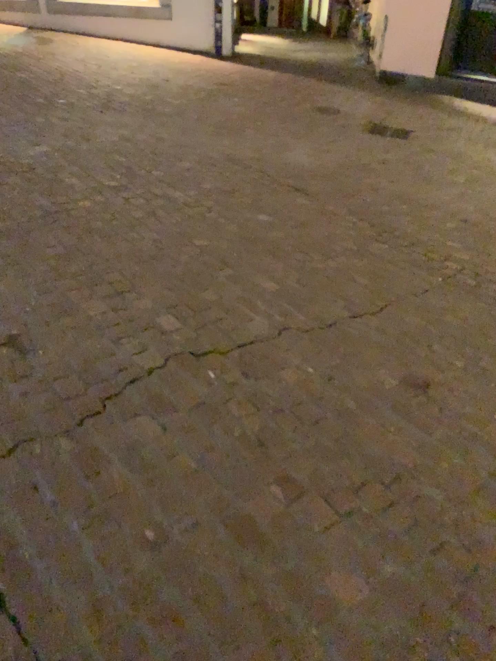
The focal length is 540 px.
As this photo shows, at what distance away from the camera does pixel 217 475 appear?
64.4 inches

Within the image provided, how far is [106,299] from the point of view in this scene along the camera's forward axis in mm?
2373

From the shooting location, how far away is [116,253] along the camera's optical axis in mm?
2766

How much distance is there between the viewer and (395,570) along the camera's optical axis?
4.79 ft

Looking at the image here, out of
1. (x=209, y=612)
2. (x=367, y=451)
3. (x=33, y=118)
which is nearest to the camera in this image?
(x=209, y=612)

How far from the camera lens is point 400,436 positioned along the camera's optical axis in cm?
192

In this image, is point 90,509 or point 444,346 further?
point 444,346

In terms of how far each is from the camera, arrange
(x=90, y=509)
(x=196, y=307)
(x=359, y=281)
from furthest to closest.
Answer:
(x=359, y=281)
(x=196, y=307)
(x=90, y=509)

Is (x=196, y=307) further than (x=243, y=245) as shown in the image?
No

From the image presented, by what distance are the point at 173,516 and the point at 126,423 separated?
15.2 inches

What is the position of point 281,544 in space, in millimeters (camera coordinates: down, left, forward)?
(600, -94, 1467)

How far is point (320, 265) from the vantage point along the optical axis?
3033 millimetres

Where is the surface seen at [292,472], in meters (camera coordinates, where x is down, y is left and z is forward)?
(0.47, -0.14, 1.69)

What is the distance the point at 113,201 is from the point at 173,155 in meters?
1.22

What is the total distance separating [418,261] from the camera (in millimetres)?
3316

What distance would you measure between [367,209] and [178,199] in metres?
1.40

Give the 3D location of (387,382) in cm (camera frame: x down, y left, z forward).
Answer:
(24, -57, 219)

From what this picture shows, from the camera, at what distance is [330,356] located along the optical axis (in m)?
2.28

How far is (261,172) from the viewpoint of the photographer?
434 cm

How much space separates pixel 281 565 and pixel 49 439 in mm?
780

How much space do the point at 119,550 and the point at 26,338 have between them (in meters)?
0.99

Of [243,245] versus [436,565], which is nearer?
[436,565]

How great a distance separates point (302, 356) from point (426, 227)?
2080 millimetres
